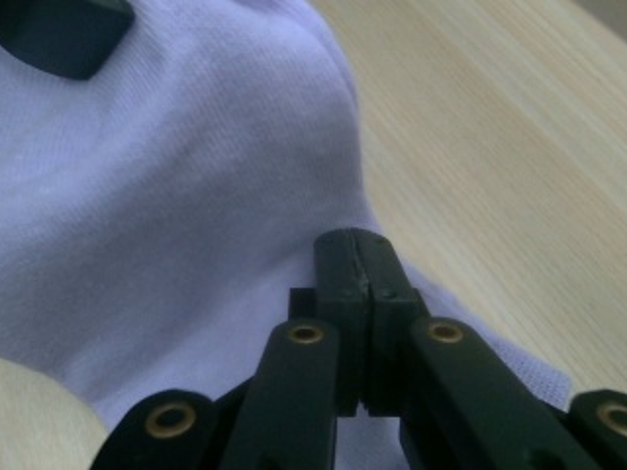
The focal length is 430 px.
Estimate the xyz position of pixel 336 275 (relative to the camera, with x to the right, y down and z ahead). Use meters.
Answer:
(0.004, 0.007, 0.077)

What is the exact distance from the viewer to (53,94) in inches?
3.47

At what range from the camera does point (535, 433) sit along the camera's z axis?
4.5 centimetres

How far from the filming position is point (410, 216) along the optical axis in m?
0.124

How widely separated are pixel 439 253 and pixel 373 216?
0.070ft

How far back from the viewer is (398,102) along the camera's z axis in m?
0.139

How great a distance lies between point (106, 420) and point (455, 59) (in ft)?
0.491

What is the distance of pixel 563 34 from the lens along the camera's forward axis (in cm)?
15.0

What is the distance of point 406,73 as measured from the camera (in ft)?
0.472

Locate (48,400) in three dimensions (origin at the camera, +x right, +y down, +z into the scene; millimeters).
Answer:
(-66, 41, 105)

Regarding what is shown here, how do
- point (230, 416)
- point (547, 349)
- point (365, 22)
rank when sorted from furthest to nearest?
point (365, 22) → point (547, 349) → point (230, 416)

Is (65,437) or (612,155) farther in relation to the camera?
(612,155)

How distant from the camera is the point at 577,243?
0.120m

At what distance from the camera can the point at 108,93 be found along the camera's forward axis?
80 mm

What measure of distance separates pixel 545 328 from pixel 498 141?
0.190 feet

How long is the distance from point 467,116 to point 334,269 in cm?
8.6

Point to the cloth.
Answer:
[140,196]

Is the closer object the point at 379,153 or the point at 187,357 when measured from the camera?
the point at 187,357
